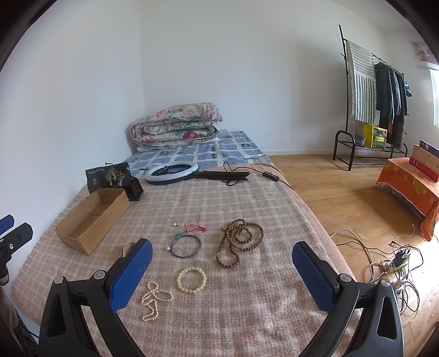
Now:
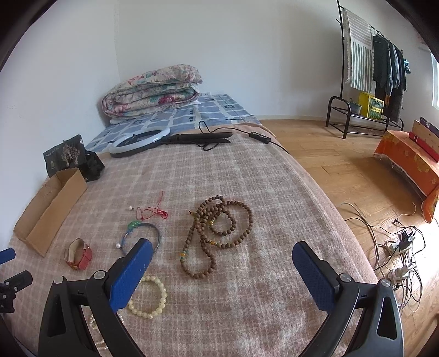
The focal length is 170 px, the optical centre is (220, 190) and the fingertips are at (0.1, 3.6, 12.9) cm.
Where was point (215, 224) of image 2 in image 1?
[239, 236]
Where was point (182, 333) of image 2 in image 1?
[216, 301]
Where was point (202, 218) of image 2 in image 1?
[230, 232]
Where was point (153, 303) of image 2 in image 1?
[196, 284]
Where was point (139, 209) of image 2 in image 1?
[184, 225]
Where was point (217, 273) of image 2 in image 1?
[240, 264]
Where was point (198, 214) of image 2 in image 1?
[227, 230]
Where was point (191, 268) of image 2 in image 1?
[223, 262]
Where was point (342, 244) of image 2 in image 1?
[325, 252]
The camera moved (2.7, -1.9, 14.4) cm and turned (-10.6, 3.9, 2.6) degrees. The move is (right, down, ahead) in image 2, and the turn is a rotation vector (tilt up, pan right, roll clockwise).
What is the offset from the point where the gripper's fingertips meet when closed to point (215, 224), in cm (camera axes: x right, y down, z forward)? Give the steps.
Same point in image 1: (239, 236)
Lens distortion: too large to triangulate
Estimated depth ≈ 26.6 cm
Right of the camera = (x - centre x) × depth / focal length = (215 - 220) × 26.6 / 170 = -0.8 cm
Down from the camera = (y - centre y) × depth / focal length = (224 - 190) × 26.6 / 170 = 5.3 cm
Offset = (right, down, depth) - fingertips = (-0.8, 5.3, 26.6) - (0.1, 3.6, 12.9) = (-0.9, 1.7, 13.7) cm
Between the fingers? no
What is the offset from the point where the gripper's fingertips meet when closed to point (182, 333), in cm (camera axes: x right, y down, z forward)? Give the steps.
Same point in image 1: (216, 301)
Lens distortion: too large to triangulate
Estimated depth ≈ 14.2 cm
Right of the camera ≈ -4.6 cm
Down from the camera ≈ 16.8 cm
Offset = (right, down, depth) - fingertips = (-4.6, 16.8, 14.2) - (0.1, 3.6, 12.9) = (-4.7, 13.2, 1.3) cm
Between the fingers? no
